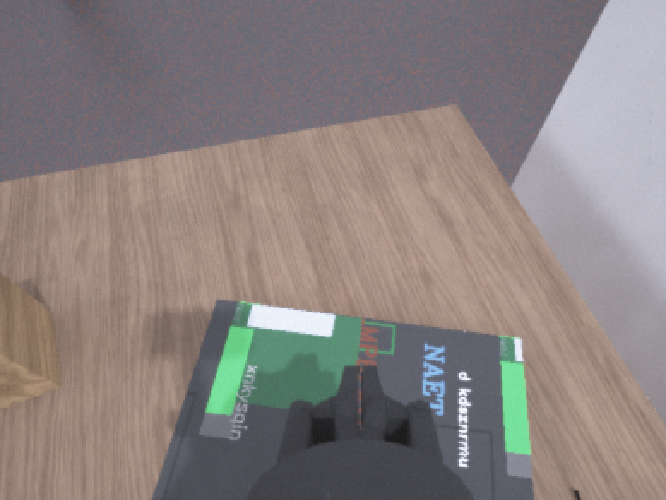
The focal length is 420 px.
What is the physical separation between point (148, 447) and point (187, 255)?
5.81 inches

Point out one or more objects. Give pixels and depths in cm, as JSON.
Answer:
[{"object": "book", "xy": [309, 367], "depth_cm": 27.8}]

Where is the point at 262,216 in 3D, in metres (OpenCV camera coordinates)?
(-0.058, -0.027, 0.378)

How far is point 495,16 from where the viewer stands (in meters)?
2.296

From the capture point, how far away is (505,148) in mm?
1728

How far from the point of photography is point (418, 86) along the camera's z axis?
6.393ft

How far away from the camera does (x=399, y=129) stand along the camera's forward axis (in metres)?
0.444

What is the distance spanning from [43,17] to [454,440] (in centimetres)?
268.7

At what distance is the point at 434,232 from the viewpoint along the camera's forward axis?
36.9 centimetres

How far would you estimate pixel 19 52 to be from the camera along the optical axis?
2.042 meters

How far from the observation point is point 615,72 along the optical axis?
43.4 centimetres

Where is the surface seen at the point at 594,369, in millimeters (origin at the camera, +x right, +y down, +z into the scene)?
(198, 90, 296)

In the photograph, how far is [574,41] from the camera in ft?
7.135
